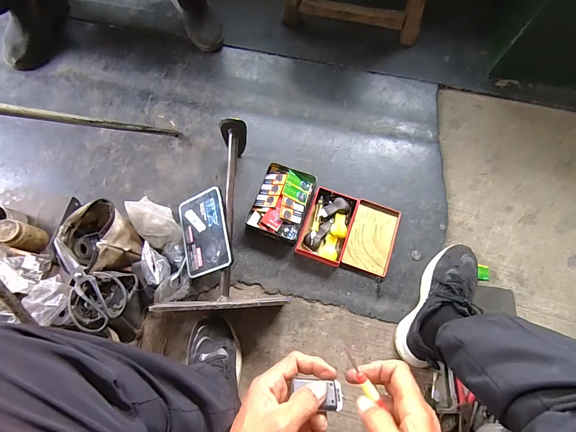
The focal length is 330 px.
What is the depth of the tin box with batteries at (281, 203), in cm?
73.7
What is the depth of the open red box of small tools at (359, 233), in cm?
73.0
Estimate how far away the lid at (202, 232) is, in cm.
67.4
